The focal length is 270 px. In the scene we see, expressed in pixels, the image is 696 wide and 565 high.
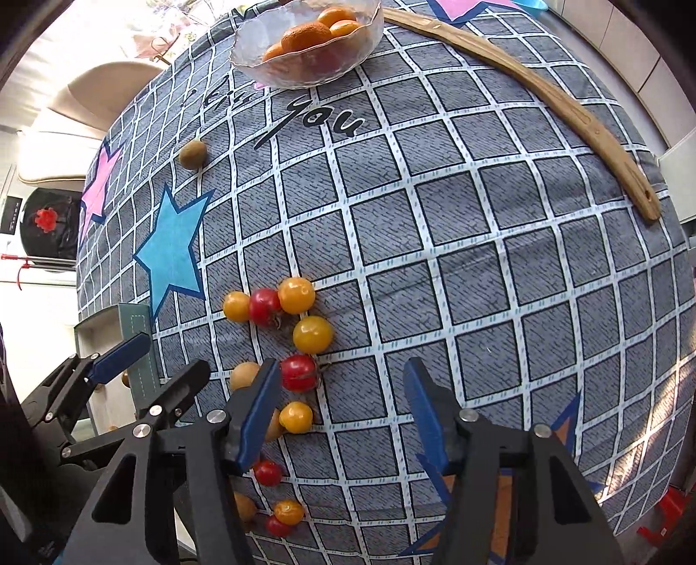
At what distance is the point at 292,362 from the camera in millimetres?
139

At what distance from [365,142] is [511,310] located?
129mm

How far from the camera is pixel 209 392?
18.0cm

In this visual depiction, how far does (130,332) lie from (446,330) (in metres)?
0.246

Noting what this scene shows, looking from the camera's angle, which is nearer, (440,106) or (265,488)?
(440,106)

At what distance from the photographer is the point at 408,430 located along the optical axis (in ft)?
0.438

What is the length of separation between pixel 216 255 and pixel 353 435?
154mm

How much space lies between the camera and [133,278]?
22.0cm

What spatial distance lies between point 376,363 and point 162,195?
251mm

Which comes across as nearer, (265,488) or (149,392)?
(265,488)

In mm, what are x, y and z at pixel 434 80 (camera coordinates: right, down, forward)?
(64, -148, 130)

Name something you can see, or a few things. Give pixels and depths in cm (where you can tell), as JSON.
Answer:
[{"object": "curved wooden stick", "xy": [565, 117]}, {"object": "red tomato", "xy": [298, 372], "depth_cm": 13.7}]

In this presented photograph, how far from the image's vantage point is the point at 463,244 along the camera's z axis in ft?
0.416

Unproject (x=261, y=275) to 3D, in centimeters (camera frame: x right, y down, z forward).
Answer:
(-5.1, -1.3, 16.4)

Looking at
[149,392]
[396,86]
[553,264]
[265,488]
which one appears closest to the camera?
[553,264]

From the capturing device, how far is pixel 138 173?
23.4 centimetres

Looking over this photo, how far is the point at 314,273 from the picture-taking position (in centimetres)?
15.3

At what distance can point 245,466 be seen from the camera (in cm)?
6.0
